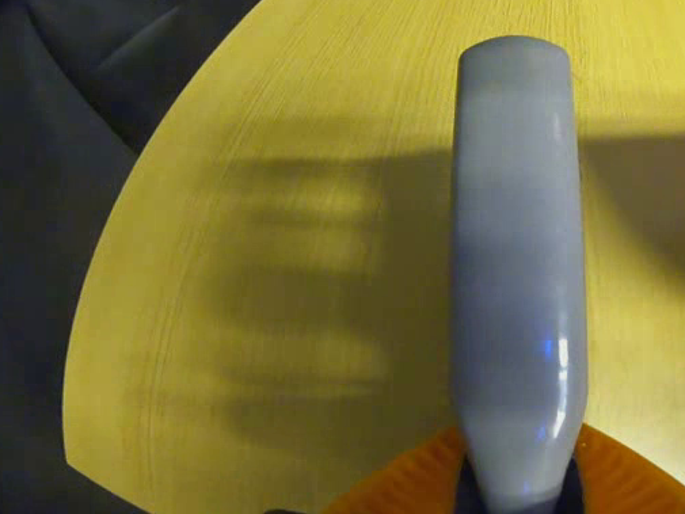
**Question:** Which lies at a shorter distance from the camera: pixel (227, 415) or pixel (312, 167)?
**Answer:** pixel (227, 415)

**Question:** How far is pixel (227, 415) located from pixel (684, 278) (inches)?
**Answer:** 10.0 in

**Question:** Pixel (578, 469) closer than 2 in to the lens? (yes/no)
**Answer:** no

**Question:** How far does the camera sit from pixel (611, 284) (inches)?
**Answer:** 7.1 in

**Question:** Between pixel (281, 143) and pixel (345, 433), which is further from where the shot was taken?
**Answer:** pixel (281, 143)

**Question:** How far is pixel (684, 278) from me, looking through this camera (inches)?
**Answer:** 6.5 in

